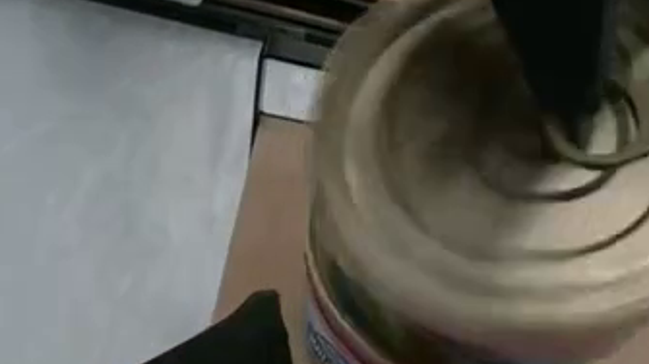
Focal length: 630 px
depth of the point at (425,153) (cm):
10.5
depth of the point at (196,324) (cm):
34.6
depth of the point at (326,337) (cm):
14.8
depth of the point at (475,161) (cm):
10.3
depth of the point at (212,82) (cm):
46.8
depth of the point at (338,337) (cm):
14.1
